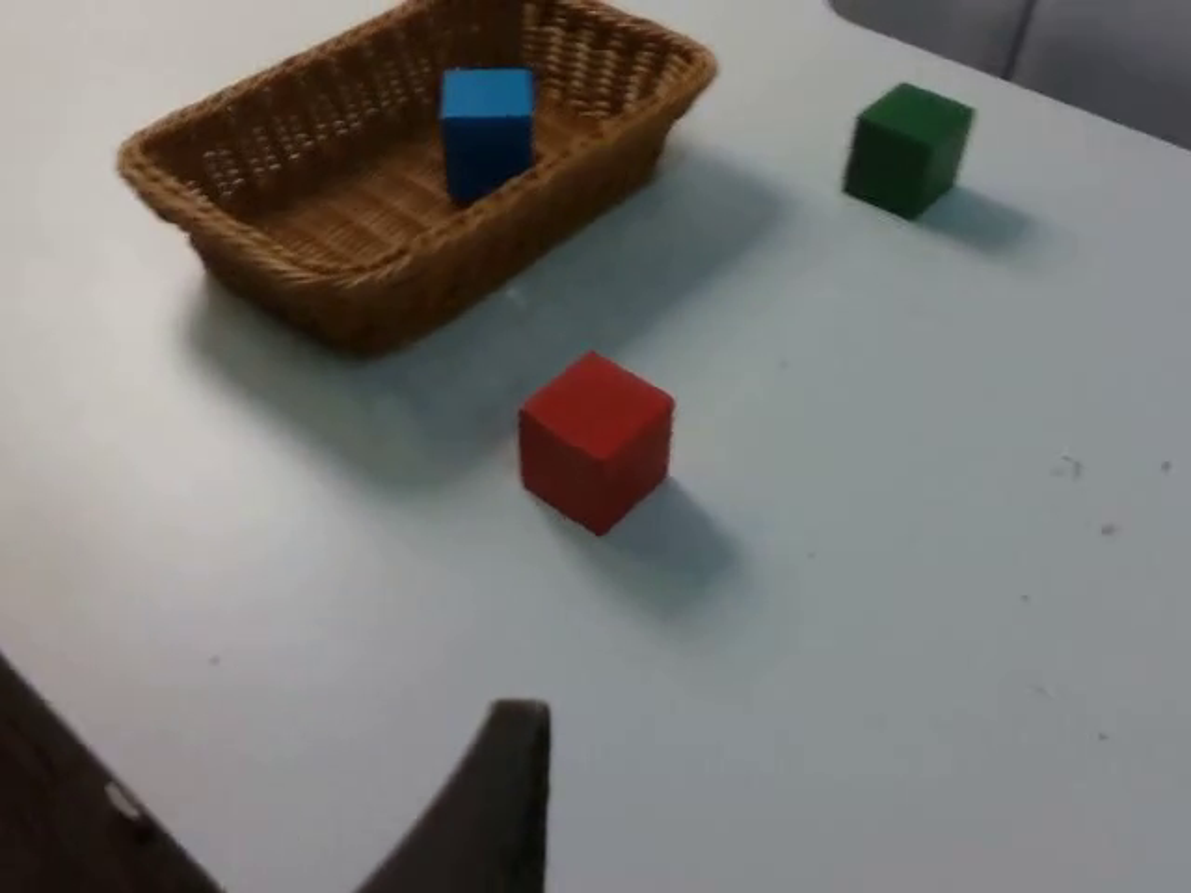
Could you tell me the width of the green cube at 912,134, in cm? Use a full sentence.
The estimated width of the green cube at 912,134 is 6.5cm.

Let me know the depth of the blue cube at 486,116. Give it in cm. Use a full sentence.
The camera is separated from the blue cube at 486,116 by 61.2cm.

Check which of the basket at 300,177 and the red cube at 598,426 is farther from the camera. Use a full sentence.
Of the basket at 300,177 and the red cube at 598,426, the more remote from the camera is the basket.

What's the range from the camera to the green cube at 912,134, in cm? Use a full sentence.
From the viewpoint of this photo, the green cube at 912,134 is 62.8cm away.

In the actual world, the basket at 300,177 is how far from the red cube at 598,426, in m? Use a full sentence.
Measured in 3D, the distance from the basket at 300,177 to the red cube at 598,426 is 0.303m.

